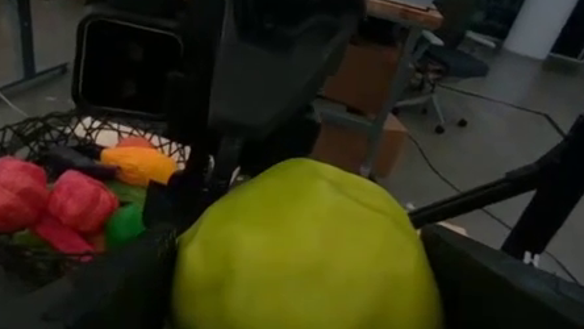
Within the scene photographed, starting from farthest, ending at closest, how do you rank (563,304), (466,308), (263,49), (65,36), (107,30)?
(65,36) → (107,30) → (263,49) → (466,308) → (563,304)

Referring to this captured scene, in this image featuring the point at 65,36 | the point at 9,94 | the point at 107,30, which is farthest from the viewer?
the point at 65,36

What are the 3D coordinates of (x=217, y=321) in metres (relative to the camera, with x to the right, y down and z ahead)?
(-0.015, 0.031, 0.083)

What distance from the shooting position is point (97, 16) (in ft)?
0.561

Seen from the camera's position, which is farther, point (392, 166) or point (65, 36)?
point (65, 36)

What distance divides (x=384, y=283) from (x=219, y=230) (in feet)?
0.120

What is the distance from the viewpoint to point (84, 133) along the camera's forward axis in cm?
61.8

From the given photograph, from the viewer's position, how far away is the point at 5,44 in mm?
2834

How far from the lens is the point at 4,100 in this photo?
211.3 cm

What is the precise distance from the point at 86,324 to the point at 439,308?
0.235 feet

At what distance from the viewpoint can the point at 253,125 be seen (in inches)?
3.84

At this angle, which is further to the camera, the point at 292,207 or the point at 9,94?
the point at 9,94

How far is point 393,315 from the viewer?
85 millimetres

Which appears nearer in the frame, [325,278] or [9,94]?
[325,278]

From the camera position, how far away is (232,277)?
85 millimetres

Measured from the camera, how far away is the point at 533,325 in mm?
71

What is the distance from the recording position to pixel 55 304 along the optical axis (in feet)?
0.202

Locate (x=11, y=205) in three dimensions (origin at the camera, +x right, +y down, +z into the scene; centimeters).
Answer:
(-26.0, 3.8, 37.5)

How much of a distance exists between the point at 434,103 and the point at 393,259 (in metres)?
3.576

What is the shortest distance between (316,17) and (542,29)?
18.783 ft

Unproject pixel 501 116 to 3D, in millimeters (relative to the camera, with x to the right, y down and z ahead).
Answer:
(1818, -416, 3821)

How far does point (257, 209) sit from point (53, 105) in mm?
2605

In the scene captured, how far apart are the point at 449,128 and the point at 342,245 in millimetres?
3449
